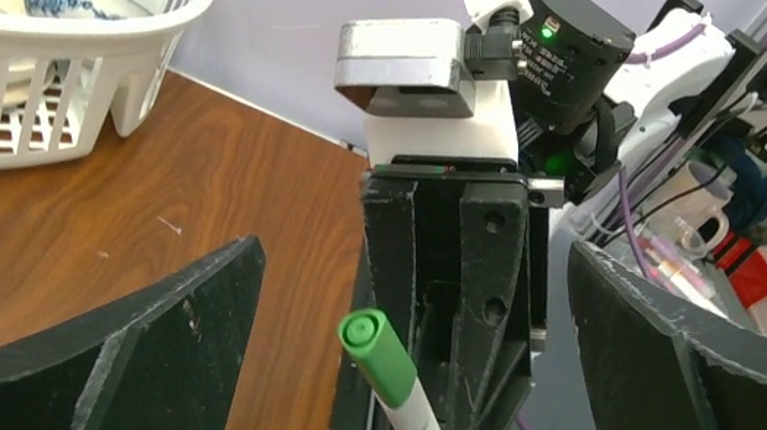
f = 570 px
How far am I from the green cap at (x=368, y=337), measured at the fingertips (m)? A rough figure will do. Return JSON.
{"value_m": 0.03}
